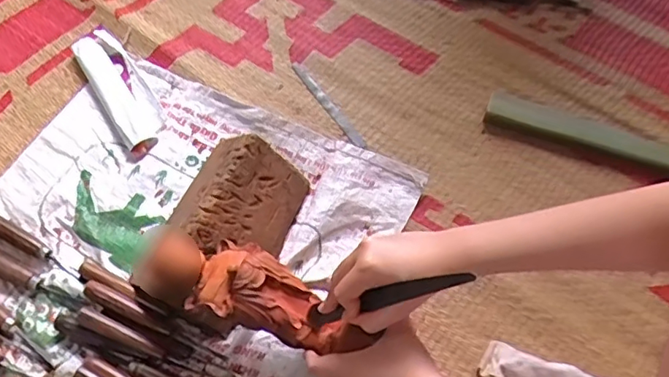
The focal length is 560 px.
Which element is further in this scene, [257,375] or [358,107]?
[358,107]

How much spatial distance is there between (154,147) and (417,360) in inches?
16.41

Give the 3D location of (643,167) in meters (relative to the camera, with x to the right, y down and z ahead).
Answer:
(0.403, -0.027, 0.733)

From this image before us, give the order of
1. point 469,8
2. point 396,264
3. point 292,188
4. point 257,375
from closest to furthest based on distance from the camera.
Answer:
point 396,264 < point 257,375 < point 292,188 < point 469,8

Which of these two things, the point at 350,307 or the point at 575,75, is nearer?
the point at 350,307

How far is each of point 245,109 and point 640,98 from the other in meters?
0.557

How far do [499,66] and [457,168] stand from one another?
0.178 m

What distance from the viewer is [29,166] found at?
2.313 feet

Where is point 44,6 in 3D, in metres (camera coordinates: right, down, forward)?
(-0.421, -0.264, 0.816)

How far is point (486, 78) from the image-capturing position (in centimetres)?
78.4

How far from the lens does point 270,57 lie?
781 millimetres

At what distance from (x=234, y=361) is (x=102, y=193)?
10.38 inches

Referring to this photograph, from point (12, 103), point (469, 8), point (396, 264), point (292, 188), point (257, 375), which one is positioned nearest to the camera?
point (396, 264)

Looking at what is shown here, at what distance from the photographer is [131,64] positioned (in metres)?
0.762

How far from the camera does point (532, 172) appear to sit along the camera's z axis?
72.5cm

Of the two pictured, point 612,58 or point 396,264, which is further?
point 612,58

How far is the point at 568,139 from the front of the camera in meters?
0.732

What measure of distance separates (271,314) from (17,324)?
11.82 inches

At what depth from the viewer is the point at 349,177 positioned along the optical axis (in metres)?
0.688

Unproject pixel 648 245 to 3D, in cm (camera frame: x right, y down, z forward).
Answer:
(23.4, 4.3, 41.9)

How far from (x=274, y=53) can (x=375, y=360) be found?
45.4cm

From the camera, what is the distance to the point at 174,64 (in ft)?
2.488

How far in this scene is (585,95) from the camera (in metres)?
0.802
